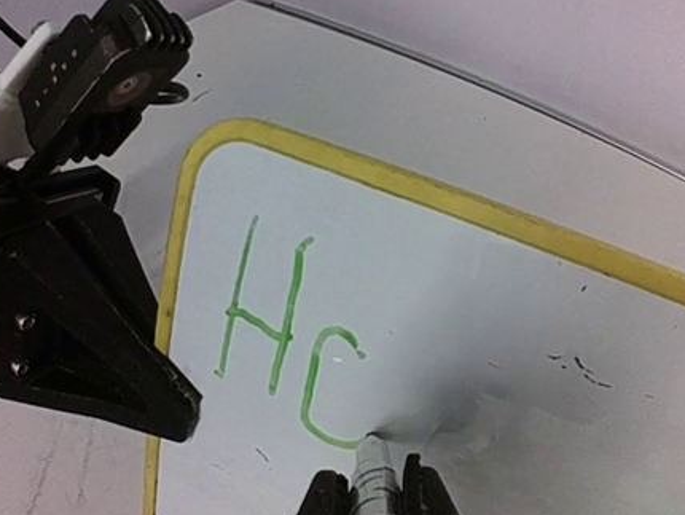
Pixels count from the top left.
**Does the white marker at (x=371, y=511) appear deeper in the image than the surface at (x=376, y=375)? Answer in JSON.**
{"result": false}

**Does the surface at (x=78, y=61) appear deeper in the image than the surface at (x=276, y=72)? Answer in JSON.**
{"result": false}

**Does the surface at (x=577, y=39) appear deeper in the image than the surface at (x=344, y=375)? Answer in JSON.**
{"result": true}

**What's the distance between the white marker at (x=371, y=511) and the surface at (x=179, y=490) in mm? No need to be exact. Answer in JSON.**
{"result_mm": 130}

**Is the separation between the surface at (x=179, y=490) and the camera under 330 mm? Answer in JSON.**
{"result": true}

